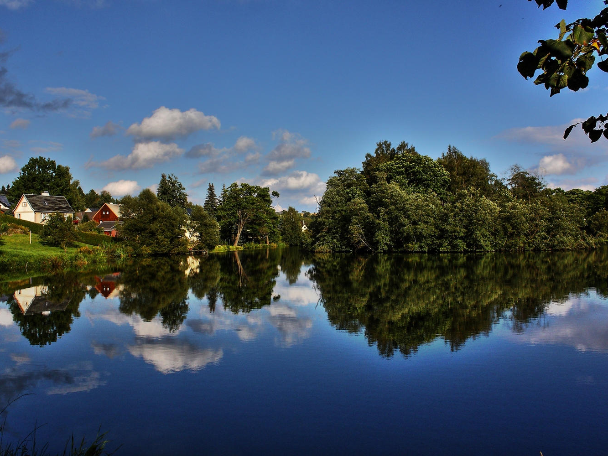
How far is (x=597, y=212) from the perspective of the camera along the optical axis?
205 ft

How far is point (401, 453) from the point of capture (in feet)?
15.5

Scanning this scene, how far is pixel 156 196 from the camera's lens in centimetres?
4214

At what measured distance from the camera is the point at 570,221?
42810 millimetres

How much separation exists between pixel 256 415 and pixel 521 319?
8.75 meters

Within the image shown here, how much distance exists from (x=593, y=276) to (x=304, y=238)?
46543mm

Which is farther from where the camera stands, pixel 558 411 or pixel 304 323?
pixel 304 323

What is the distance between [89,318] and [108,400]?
704 cm

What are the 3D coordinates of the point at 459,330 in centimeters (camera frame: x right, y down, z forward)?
(386, 256, 1012)

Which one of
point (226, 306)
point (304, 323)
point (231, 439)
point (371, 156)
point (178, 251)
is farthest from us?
point (371, 156)

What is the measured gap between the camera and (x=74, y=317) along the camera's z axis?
12.4 m

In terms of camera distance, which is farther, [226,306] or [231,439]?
[226,306]

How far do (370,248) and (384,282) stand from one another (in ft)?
79.9

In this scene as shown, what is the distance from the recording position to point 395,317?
11689 mm

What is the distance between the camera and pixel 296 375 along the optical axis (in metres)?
7.23

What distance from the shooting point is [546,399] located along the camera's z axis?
6.17 meters

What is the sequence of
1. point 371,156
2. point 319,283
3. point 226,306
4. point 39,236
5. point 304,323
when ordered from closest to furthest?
point 304,323 → point 226,306 → point 319,283 → point 39,236 → point 371,156

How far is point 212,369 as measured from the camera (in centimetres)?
753

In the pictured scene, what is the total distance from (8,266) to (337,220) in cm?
3194

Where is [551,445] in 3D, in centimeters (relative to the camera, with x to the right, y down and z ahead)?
(296, 261, 490)

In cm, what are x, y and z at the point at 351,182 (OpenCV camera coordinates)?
(585, -561, 4999)

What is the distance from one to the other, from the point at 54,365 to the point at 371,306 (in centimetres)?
913
